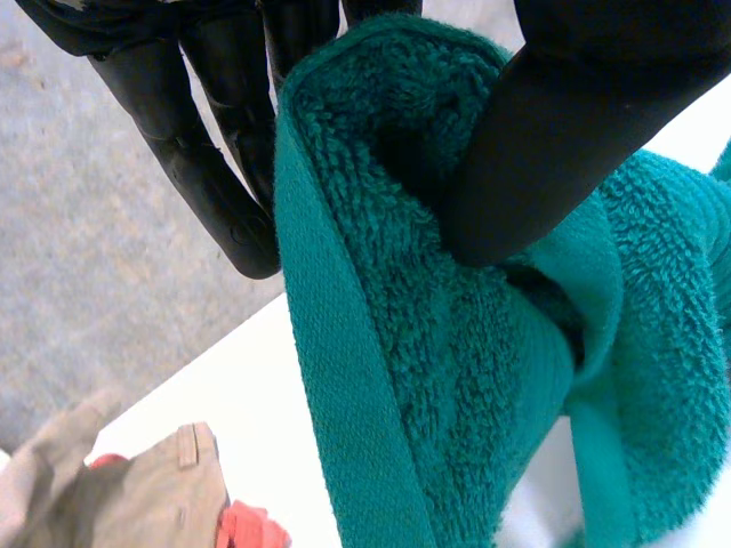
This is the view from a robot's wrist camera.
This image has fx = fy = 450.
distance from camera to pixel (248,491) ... 13.1 inches
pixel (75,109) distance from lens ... 20.6 inches
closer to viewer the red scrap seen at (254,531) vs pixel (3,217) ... the red scrap seen at (254,531)
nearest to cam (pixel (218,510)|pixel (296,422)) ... pixel (218,510)
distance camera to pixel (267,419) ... 15.9 inches
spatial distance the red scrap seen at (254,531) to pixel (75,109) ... 20.3 inches
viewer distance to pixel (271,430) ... 15.1 inches
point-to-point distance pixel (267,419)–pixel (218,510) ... 4.4 inches
